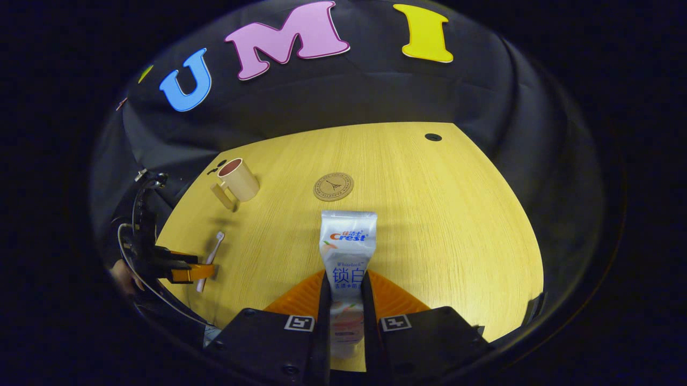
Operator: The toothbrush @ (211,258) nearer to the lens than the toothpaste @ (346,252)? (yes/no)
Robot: no
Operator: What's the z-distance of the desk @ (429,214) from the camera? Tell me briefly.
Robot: 0.287 m or so.
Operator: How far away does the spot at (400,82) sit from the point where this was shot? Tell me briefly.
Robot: The depth is 0.418 m.
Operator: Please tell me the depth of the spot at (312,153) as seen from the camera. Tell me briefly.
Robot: 0.523 m from the camera.
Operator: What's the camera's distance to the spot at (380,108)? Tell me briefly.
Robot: I'd estimate 0.525 m.
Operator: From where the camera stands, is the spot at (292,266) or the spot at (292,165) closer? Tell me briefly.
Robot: Should be the spot at (292,266).
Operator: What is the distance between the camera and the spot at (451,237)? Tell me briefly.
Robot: Estimated at 0.244 m.
